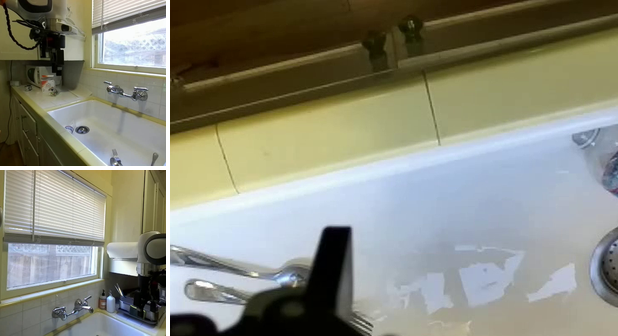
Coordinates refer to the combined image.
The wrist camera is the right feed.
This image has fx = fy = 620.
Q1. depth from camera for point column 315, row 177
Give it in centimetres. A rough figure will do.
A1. 45 centimetres

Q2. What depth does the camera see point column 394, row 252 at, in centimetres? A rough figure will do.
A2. 68 centimetres

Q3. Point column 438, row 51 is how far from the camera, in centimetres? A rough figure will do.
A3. 52 centimetres

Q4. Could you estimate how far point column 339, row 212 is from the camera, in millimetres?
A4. 659 millimetres

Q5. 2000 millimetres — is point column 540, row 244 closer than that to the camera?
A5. yes

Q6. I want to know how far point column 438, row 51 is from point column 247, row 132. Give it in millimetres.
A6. 176 millimetres

